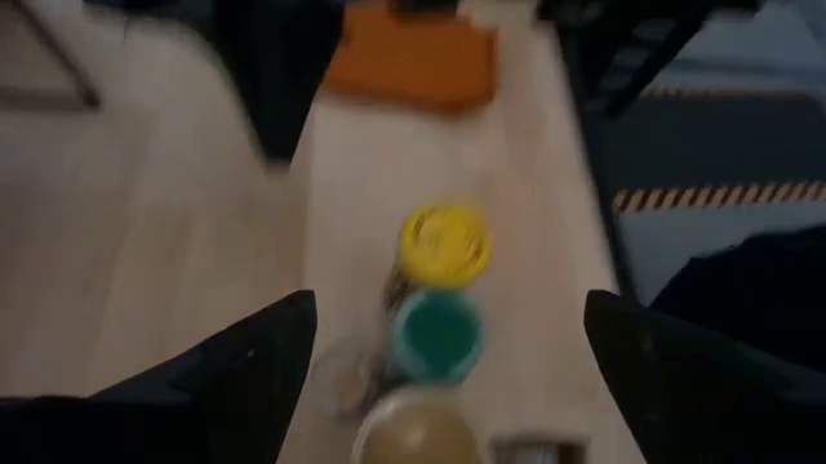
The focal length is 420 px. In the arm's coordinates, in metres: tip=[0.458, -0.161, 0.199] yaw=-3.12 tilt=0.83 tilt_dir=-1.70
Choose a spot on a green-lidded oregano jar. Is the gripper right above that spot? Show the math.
Green-lidded oregano jar: at (438, 334)
Going straight down, the gripper lands at: (410, 363)
Gap right in the image ≈ 0.011 m
Gap up in the image ≈ 0.012 m
Image right, in the arm's axes = (cos(yaw), sin(yaw)) = (cos(-3.12), sin(-3.12)) = (-1.000, -0.022)
Image up, in the arm's axes = (-sin(yaw), cos(yaw)) = (0.022, -1.000)
Move = gap right × image right + gap up × image up = 0.011 × (-1.000, -0.022) + 0.012 × (0.022, -1.000) = (-0.011, -0.012) m
New position = tip + move = (0.458, -0.161) + (-0.011, -0.012) = (0.447, -0.173) m
Distance to move = √((-0.011)² + (-0.012)²) = 0.016 m
Lined up (within 0.02 m)? 0.016 < 0.02, so yes
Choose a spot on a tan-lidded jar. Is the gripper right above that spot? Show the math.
Tan-lidded jar: at (416, 440)
Going straight down, the gripper lands at: (410, 363)
Gap right in the image ≈ 0.001 m
Gap up in the image ≈ -0.030 m
Image right, in the arm's axes = (cos(yaw), sin(yaw)) = (cos(-3.12), sin(-3.12)) = (-1.000, -0.022)
Image up, in the arm's axes = (-sin(yaw), cos(yaw)) = (0.022, -1.000)
Move = gap right × image right + gap up × image up = 0.001 × (-1.000, -0.022) + (-0.030) × (0.022, -1.000) = (-0.002, 0.030) m
New position = tip + move = (0.458, -0.161) + (-0.002, 0.030) = (0.456, -0.131) m
Distance to move = √((-0.002)² + 0.030²) = 0.030 m
Lined up (within 0.02 m)? 0.030 ≥ 0.02, so no
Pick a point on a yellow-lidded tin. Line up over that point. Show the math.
Yellow-lidded tin: at (445, 242)
Going straight down, the gripper lands at: (410, 363)
Gap right in the image ≈ 0.016 m
Gap up in the image ≈ 0.056 m
Image right, in the arm's axes = (cos(yaw), sin(yaw)) = (cos(-3.12), sin(-3.12)) = (-1.000, -0.022)
Image up, in the arm's axes = (-sin(yaw), cos(yaw)) = (0.022, -1.000)
Move = gap right × image right + gap up × image up = 0.016 × (-1.000, -0.022) + 0.056 × (0.022, -1.000) = (-0.015, -0.056) m
New position = tip + move = (0.458, -0.161) + (-0.015, -0.056) = (0.443, -0.217) m
Distance to move = √((-0.015)² + (-0.056)²) = 0.058 m
Already lined up (within 0.02 m)? 0.058 ≥ 0.02, so no
